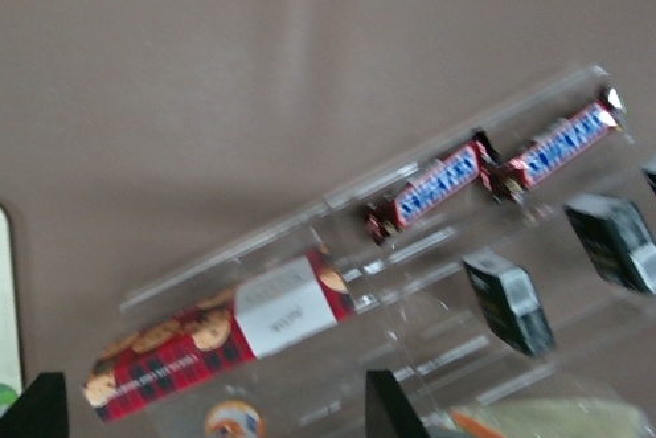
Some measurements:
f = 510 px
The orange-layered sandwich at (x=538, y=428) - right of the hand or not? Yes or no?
yes

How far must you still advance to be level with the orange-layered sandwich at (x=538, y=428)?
approx. 179mm

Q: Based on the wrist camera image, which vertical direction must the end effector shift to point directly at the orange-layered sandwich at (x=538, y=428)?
down

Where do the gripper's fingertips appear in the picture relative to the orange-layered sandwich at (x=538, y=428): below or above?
above

